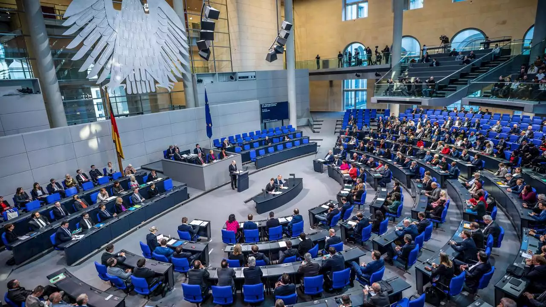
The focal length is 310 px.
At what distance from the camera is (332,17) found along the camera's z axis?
30109mm

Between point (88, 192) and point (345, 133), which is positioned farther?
point (345, 133)

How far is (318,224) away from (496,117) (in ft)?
44.5

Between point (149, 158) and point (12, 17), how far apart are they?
8.74m

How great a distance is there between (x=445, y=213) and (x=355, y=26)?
2419 centimetres

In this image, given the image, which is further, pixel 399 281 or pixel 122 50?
pixel 122 50

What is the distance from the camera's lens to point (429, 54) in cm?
2228

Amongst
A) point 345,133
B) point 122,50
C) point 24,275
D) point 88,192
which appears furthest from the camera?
point 345,133

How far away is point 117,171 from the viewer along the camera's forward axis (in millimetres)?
15820

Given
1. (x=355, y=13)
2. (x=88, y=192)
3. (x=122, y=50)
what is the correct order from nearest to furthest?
(x=88, y=192) < (x=122, y=50) < (x=355, y=13)

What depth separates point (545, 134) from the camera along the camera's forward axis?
13070 mm

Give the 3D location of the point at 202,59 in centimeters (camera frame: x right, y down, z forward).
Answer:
(-486, -655, 2158)

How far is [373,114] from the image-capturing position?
24.6 meters

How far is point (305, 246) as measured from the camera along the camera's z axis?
25.1 ft

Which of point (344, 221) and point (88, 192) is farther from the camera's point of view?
point (88, 192)

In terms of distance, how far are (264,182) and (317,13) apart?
891 inches

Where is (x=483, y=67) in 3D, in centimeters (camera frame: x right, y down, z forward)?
(1265, -518, 1869)

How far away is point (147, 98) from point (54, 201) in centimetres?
935

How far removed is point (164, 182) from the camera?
1255cm

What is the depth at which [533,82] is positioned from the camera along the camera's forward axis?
13.6m

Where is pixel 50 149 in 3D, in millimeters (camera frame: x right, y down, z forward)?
(-9440, -172, 13219)

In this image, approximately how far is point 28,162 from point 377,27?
27.1 meters

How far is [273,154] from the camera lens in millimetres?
17297
